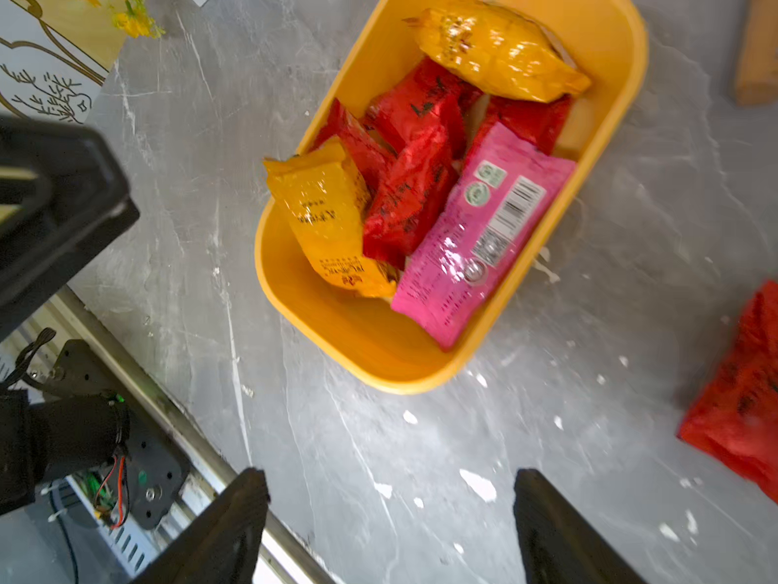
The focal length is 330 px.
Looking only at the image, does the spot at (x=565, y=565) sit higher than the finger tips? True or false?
False
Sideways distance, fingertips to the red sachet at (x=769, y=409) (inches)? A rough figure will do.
8 inches to the right
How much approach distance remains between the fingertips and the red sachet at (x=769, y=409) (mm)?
Approximately 66 millimeters
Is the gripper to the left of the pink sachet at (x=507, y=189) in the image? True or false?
True
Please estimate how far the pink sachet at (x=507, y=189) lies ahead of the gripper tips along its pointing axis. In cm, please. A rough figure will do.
Approximately 14 centimeters
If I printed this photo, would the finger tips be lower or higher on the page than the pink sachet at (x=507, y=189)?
Lower
